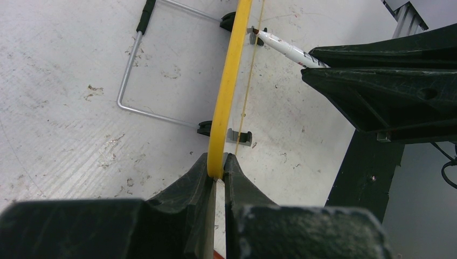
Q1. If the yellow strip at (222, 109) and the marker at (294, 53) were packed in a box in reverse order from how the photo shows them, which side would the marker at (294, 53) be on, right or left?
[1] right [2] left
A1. 2

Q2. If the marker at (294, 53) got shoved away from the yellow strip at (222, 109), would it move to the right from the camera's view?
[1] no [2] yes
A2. 2

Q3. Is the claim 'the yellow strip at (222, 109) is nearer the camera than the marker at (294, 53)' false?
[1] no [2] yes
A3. 1

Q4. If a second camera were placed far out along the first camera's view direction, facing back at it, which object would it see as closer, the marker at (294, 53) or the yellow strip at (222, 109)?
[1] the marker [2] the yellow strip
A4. 1

